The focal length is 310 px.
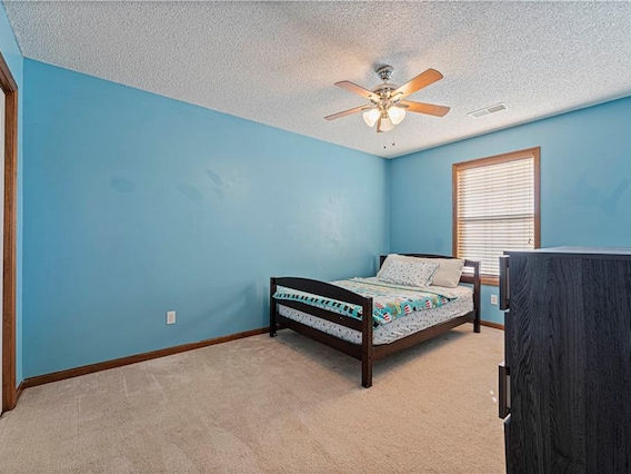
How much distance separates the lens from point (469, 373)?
2620 mm

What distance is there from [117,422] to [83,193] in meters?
1.79

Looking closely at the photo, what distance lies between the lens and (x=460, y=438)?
177 centimetres

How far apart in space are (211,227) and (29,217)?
1.40 m

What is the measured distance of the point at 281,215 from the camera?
12.7 feet

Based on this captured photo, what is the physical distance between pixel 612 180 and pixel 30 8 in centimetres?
479

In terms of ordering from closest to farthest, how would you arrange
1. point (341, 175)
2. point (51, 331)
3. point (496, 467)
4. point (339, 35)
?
point (496, 467) < point (339, 35) < point (51, 331) < point (341, 175)

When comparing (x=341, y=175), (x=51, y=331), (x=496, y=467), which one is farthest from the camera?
(x=341, y=175)

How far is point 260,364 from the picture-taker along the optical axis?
2797 millimetres

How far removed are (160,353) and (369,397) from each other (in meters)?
2.00

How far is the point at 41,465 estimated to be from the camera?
160 cm

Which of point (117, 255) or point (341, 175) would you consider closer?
point (117, 255)

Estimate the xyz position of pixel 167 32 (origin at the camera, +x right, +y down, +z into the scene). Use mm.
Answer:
(-982, -1354, 2093)

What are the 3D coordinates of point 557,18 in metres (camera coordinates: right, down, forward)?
(1.47, -1.33, 1.87)

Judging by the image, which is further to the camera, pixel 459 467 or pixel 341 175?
pixel 341 175

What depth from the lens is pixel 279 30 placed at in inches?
80.5

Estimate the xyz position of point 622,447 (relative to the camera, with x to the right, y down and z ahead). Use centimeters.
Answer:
(76, 52, 75)

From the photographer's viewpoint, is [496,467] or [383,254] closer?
[496,467]

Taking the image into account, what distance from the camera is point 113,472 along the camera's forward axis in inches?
60.9

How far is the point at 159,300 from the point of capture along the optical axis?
2997 millimetres

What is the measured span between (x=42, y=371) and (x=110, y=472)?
144cm

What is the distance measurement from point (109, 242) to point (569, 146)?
463 cm

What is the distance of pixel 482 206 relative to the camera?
13.3 ft
